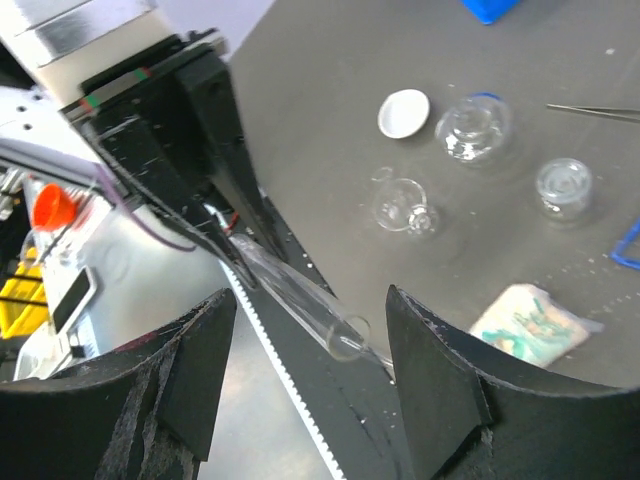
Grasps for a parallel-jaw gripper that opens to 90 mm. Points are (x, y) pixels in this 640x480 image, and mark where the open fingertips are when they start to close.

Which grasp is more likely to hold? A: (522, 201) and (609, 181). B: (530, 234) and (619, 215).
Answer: A

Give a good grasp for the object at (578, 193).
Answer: [[526, 195], [604, 190]]

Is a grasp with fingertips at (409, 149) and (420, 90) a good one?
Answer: Yes

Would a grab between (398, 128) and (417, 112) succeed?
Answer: No

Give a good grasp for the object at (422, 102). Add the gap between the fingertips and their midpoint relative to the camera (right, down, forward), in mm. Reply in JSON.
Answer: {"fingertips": [[380, 141], [436, 98]], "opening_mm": 86, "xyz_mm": [113, -158, 503]}

